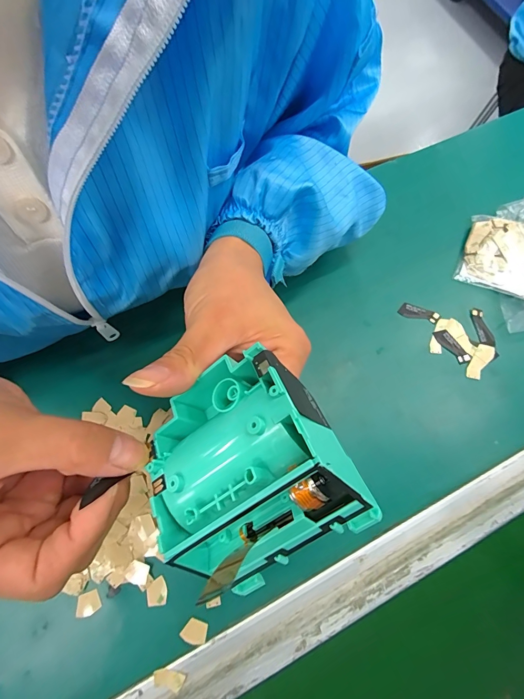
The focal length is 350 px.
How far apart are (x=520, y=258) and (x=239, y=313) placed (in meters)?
0.30

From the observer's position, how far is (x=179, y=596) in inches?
9.71

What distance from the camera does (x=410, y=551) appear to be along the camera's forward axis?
26.2cm

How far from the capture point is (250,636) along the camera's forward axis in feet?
0.79

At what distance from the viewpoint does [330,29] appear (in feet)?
0.67

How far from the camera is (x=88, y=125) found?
13.2cm

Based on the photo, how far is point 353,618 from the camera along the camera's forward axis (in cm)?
24.9

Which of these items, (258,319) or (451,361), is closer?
(258,319)

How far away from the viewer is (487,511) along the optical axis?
0.27 meters

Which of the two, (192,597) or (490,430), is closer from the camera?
(192,597)

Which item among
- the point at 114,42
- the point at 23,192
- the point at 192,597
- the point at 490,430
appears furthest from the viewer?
the point at 490,430

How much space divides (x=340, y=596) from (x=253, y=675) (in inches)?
3.07

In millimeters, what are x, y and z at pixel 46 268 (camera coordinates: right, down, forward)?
(-118, -44, 189)

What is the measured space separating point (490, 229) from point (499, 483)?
9.18 inches

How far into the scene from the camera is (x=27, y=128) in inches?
5.76

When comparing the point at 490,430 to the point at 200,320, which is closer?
the point at 200,320

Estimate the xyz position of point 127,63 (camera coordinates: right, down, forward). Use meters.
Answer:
(-0.047, -0.101, 0.122)

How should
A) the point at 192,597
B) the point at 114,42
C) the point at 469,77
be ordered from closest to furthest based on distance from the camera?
the point at 114,42 → the point at 192,597 → the point at 469,77

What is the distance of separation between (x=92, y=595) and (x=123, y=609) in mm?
25

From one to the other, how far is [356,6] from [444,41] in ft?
6.45

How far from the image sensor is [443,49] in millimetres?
1557

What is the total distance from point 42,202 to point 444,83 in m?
2.06

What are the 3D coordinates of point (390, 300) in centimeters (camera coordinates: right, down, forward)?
(12.0, -4.6, 32.2)
